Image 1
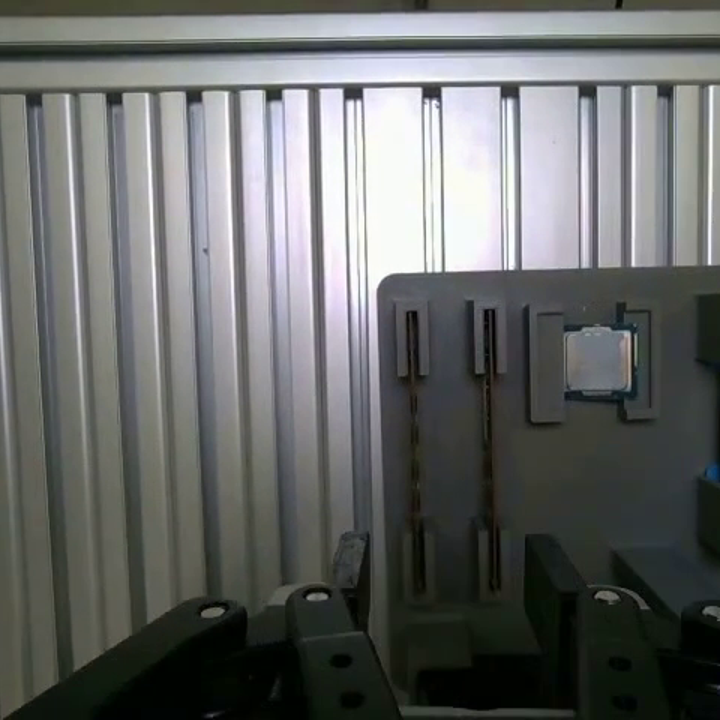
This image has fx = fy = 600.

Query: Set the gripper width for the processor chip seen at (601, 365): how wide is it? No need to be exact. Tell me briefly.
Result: Best guess: 3 cm.
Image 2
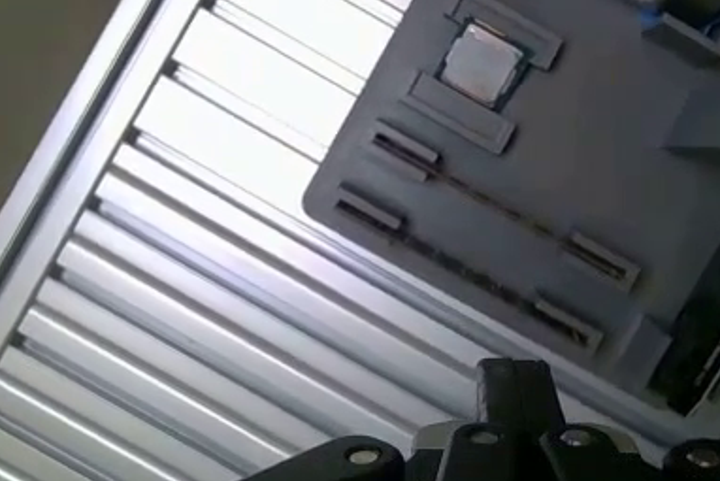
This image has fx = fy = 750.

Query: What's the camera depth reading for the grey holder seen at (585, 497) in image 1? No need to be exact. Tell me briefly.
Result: 30 cm or so.
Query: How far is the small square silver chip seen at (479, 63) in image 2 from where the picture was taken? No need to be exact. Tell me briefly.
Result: The camera is 36 cm from the small square silver chip seen at (479, 63) in image 2.
